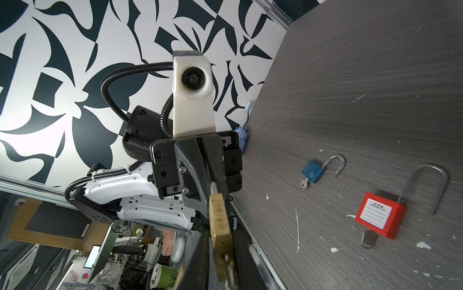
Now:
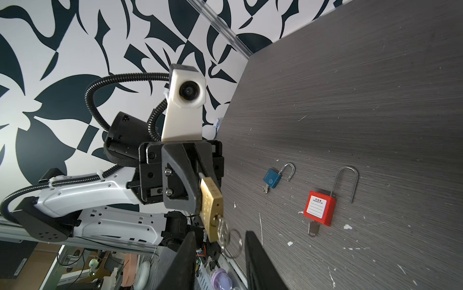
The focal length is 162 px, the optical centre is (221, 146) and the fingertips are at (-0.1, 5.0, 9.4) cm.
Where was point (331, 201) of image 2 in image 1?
[399, 209]
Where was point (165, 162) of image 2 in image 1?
[179, 159]
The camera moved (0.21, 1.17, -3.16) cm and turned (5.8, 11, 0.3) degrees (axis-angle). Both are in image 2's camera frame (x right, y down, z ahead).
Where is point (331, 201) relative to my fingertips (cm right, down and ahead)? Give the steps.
In image 1: (399, 209)
Lens distortion: small
Corrected for the turn = (399, 209) rotated by (-5.8, -11, -0.3) degrees = (347, 216)
Disparity in x = 347 − 331 = 16 px
Pixels from centre = 347 − 221 = 126 px
Depth = (focal length × move right − pixels from centre × move ahead) ÷ disparity = (162 × 0.21 − 126 × (-3.16)) ÷ 16 = (34.02 − (-398.16)) ÷ 16 = 432.18 ÷ 16 = 27.0 cm
Right of the camera ≈ 18.4 cm
Down from the camera ≈ 8.4 cm
From the fingertips = (right, down, depth) − fingertips = (18.4, 8.4, 27.0) − (-0.1, 5.0, 9.4) = (18.5, 3.4, 17.6) cm
Is that point where the fingertips would close? no
